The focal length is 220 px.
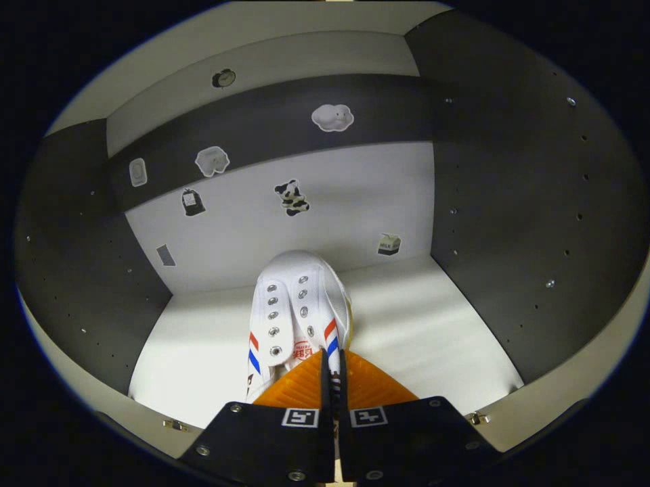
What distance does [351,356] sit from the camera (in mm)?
120

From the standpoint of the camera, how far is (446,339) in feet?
0.74

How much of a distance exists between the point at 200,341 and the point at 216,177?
0.29 metres

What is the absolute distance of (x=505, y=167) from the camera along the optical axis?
5.38 inches

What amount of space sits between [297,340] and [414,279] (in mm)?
253

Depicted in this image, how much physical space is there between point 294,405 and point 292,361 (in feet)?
0.19

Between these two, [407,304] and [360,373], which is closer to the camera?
[360,373]

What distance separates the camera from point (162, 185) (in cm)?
24.5

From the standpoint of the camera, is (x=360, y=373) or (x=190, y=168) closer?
(x=360, y=373)

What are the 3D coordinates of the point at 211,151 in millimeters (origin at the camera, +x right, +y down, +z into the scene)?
(-151, -139, 235)

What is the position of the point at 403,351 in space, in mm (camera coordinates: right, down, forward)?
(100, 157, 232)

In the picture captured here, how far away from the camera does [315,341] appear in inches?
5.28

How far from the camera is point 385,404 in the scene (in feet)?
0.23

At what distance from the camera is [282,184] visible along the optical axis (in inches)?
10.76

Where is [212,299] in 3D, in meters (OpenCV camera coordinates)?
(-0.215, 0.120, 0.358)

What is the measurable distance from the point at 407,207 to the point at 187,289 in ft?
1.46

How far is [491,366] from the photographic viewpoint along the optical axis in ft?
0.53

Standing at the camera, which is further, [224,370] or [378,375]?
[224,370]

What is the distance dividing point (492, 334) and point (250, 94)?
474 mm

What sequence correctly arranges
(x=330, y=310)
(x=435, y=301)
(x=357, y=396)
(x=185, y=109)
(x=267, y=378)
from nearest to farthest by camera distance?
1. (x=357, y=396)
2. (x=267, y=378)
3. (x=330, y=310)
4. (x=185, y=109)
5. (x=435, y=301)

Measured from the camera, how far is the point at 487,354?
7.00 inches

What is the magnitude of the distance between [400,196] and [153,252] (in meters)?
0.44

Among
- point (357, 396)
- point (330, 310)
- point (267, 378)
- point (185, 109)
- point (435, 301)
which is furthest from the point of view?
point (435, 301)
